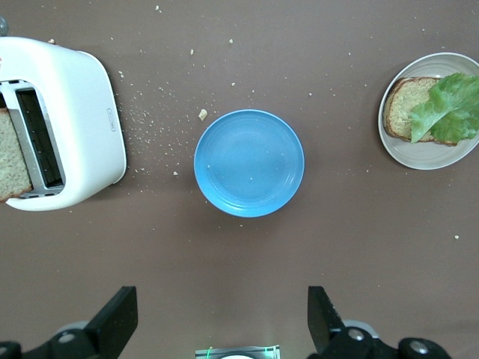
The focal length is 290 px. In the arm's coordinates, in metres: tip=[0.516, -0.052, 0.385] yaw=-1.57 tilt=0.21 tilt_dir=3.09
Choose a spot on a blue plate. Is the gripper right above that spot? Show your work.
Blue plate: at (248, 155)
Spot straight below the gripper: (238, 153)
Offset right in the image ≈ 0.019 m
Offset up in the image ≈ -0.003 m
Image right, in the arm's axes = (cos(yaw), sin(yaw)) = (cos(-1.57), sin(-1.57)) = (0.001, -1.000)
Image up, in the arm's axes = (-sin(yaw), cos(yaw)) = (1.000, 0.001)
Move = offset right × image right + offset up × image up = 0.019 × (0.001, -1.000) + (-0.003) × (1.000, 0.001) = (-0.003, -0.019) m
Target = tip + move = (0.516, -0.052) + (-0.003, -0.019) = (0.513, -0.071) m
Length of the move = √((-0.003)² + (-0.019)²) = 0.019 m
Lined up (within 0.02 m)? 0.019 < 0.02, so yes
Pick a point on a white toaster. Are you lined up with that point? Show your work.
White toaster: at (55, 87)
Spot straight below the gripper: (238, 153)
Offset right in the image ≈ -0.222 m
Offset up in the image ≈ 0.118 m
Image right, in the arm's axes = (cos(yaw), sin(yaw)) = (cos(-1.57), sin(-1.57)) = (0.001, -1.000)
Image up, in the arm's axes = (-sin(yaw), cos(yaw)) = (1.000, 0.001)
Move = offset right × image right + offset up × image up = -0.222 × (0.001, -1.000) + 0.118 × (1.000, 0.001) = (0.118, 0.222) m
Target = tip + move = (0.516, -0.052) + (0.118, 0.222) = (0.634, 0.170) m
Length of the move = √(0.118² + 0.222²) = 0.251 m
Lined up (within 0.02 m)? 0.251 ≥ 0.02, so no
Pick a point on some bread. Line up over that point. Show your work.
Bread: at (16, 183)
Spot straight below the gripper: (238, 153)
Offset right in the image ≈ -0.280 m
Offset up in the image ≈ 0.003 m
Image right, in the arm's axes = (cos(yaw), sin(yaw)) = (cos(-1.57), sin(-1.57)) = (0.001, -1.000)
Image up, in the arm's axes = (-sin(yaw), cos(yaw)) = (1.000, 0.001)
Move = offset right × image right + offset up × image up = -0.280 × (0.001, -1.000) + 0.003 × (1.000, 0.001) = (0.003, 0.280) m
Target = tip + move = (0.516, -0.052) + (0.003, 0.280) = (0.519, 0.228) m
Length of the move = √(0.003² + 0.280²) = 0.280 m
Lined up already (within 0.02 m)? 0.280 ≥ 0.02, so no
